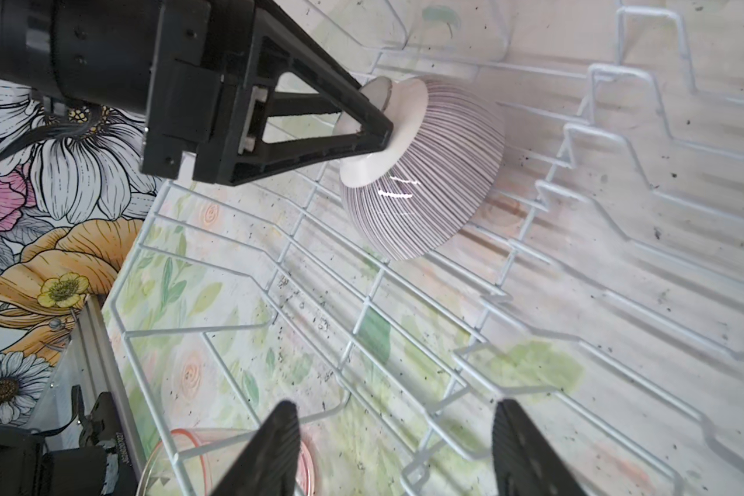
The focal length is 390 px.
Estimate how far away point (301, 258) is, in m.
0.37
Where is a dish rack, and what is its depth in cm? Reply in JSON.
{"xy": [699, 277], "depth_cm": 18.9}
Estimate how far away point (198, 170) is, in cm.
15.6
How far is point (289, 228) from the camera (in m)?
0.39
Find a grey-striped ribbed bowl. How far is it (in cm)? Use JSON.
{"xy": [412, 210], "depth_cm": 19.8}
